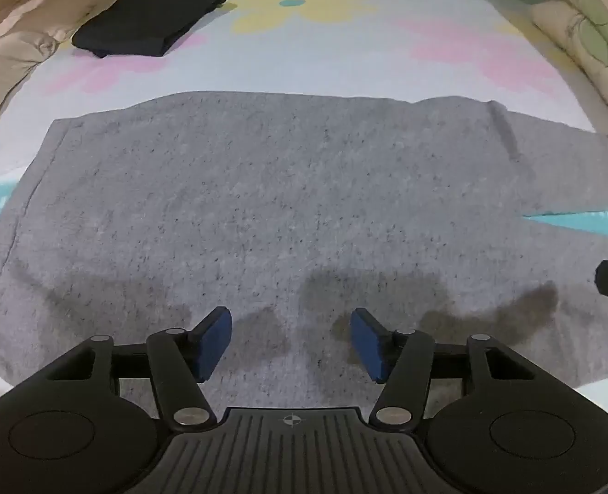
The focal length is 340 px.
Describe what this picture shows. A black gripper with blue-tipped fingers is in front of a grey piece of clothing spread on a white sheet with pastel flowers, with a black cloth item lying beyond it.
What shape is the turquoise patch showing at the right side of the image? It is a narrow, pointed wedge, like a thin triangle.
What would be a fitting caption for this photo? A robot gripper hovers over a grey garment laid out on a floral sheet.
Estimate depth: the point near (149, 25). From the lens, the point near (149, 25) is about 53.7 centimetres away.
